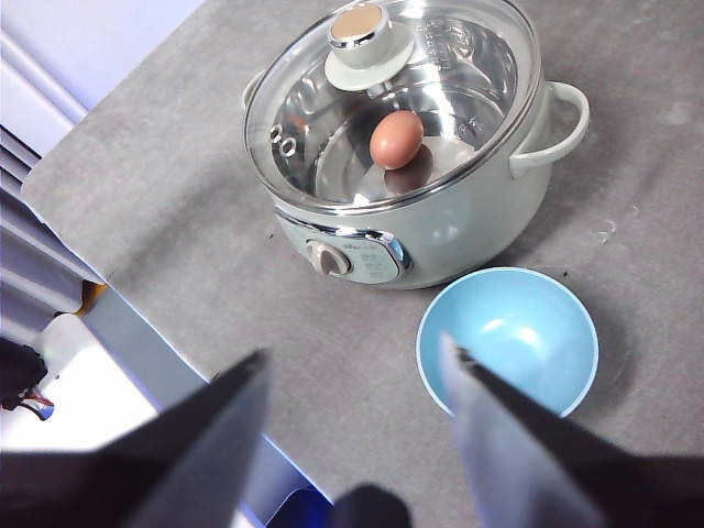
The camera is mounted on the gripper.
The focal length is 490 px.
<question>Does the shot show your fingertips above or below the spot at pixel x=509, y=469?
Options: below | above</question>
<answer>above</answer>
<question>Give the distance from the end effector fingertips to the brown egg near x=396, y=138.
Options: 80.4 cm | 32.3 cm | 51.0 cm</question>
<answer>32.3 cm</answer>
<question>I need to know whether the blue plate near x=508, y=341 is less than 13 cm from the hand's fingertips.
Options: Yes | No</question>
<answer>No</answer>
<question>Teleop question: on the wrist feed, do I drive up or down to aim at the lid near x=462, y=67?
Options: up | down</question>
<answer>up</answer>
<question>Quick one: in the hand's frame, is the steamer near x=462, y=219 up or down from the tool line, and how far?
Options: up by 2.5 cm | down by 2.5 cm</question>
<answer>down by 2.5 cm</answer>
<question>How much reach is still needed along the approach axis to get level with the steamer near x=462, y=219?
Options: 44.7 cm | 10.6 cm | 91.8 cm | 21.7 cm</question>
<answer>21.7 cm</answer>
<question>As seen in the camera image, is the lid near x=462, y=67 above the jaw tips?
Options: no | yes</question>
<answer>yes</answer>
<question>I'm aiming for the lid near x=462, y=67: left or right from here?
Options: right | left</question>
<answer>right</answer>
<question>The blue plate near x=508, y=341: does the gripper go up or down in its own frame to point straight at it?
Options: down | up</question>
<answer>down</answer>
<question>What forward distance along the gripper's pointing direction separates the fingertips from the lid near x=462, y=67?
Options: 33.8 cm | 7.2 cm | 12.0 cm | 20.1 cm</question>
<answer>33.8 cm</answer>
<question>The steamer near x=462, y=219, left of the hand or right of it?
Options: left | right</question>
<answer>right</answer>
